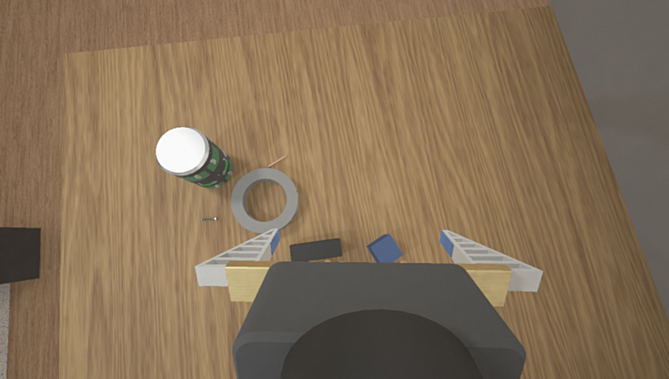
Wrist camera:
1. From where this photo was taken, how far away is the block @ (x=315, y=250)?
414 millimetres
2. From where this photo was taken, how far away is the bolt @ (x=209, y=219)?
439 millimetres
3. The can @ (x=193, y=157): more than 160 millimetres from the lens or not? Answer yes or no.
Yes
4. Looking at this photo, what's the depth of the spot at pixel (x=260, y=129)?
480 millimetres
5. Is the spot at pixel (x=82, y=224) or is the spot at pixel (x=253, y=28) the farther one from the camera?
The spot at pixel (x=253, y=28)
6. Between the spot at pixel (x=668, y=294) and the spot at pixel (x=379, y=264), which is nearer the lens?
The spot at pixel (x=379, y=264)
